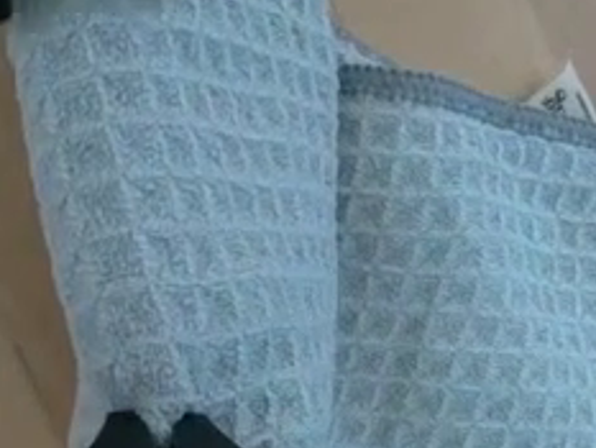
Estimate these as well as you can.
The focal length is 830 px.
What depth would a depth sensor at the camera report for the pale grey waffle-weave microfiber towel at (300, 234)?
13.8 cm from the camera.
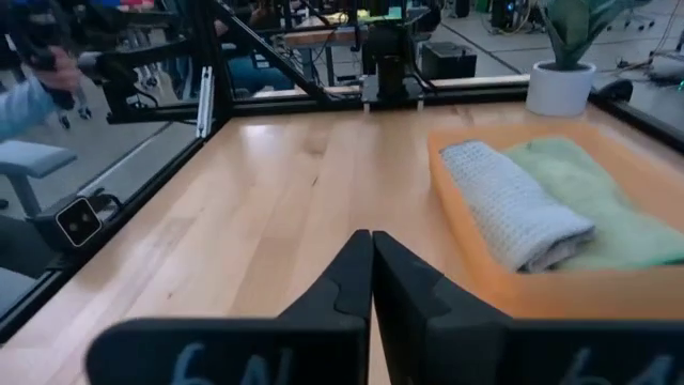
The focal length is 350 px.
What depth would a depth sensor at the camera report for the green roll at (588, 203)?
31.5 cm from the camera.
